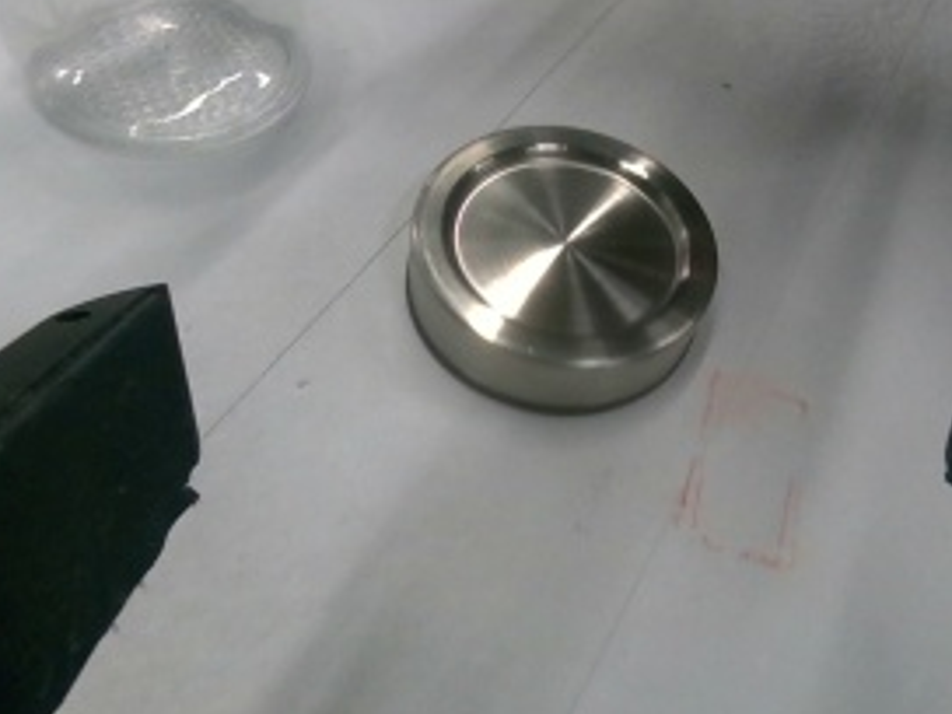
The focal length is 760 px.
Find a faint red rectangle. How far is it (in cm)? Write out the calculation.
Location: (743, 474)
Endpoints: (698, 454), (797, 478)
Size in pixels = √((797 - 698)² + (478 - 454)²) = 102 px
True size ≈ 2.3 cm
Depth = focal length · true size / size in pixels = 760 · 2.3 / 102 = 17.1 cm
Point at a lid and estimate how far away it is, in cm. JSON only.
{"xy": [565, 264], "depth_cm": 17.2}
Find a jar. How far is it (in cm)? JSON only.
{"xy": [166, 75], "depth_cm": 21.0}
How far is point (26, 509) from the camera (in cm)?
6.0
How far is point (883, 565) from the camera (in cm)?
16.4
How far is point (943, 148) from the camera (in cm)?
23.9
